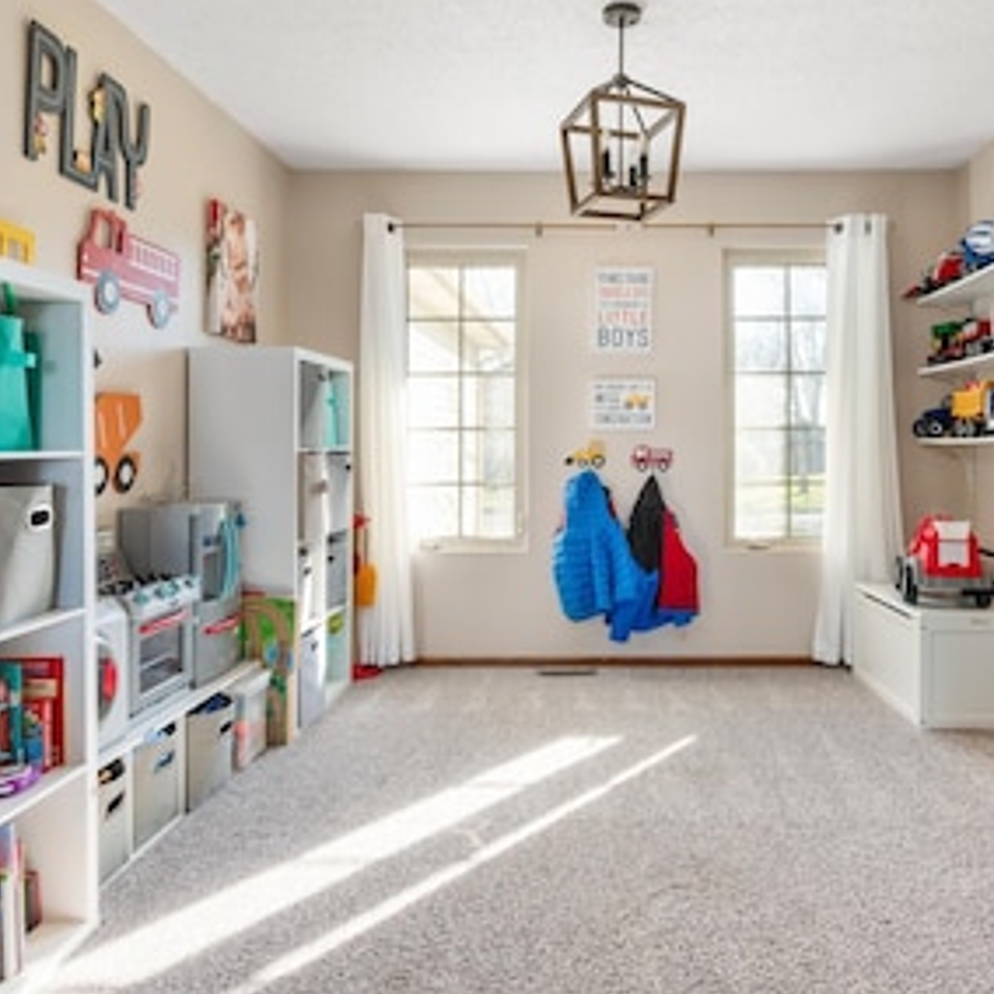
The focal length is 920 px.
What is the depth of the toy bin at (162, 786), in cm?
275.8
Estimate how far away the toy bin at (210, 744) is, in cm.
307.4
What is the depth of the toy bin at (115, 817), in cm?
250.4
